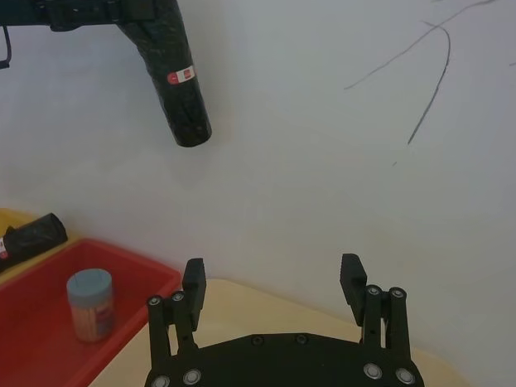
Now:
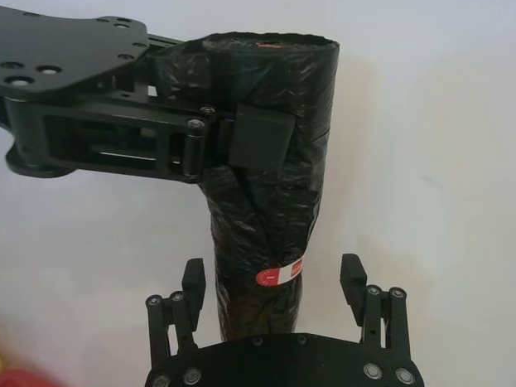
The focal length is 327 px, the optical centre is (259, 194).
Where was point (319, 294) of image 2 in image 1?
[245, 121]
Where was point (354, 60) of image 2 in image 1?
out of view
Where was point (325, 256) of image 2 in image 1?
[242, 96]
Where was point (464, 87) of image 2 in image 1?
out of view
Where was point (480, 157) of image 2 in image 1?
[295, 10]
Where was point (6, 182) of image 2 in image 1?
[58, 121]
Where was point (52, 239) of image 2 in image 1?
[94, 148]
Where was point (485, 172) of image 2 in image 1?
[300, 18]
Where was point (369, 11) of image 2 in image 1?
out of view
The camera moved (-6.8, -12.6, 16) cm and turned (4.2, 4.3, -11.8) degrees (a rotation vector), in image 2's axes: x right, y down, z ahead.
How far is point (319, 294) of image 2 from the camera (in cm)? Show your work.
Match in image 1: (245, 121)
Lens distortion: small
With the camera's turn undone = (245, 121) rotated by (-4.2, -4.3, 11.8) degrees = (233, 142)
Parallax in y = 142 - 294 = -152 px
Pixels from centre = 142 - 194 = -52 px
Depth = (focal length * move down - pixels from centre * move ahead) / parallax = (327 * (-12.6) - (-52) * 16) / (-152) = (-4120.2 - (-832)) / (-152) = -3288.2 / (-152) = 21.6 cm
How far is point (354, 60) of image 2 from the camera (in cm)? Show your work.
Match in image 1: out of view, so can't triangulate
Depth by eye ~ 17.0 cm
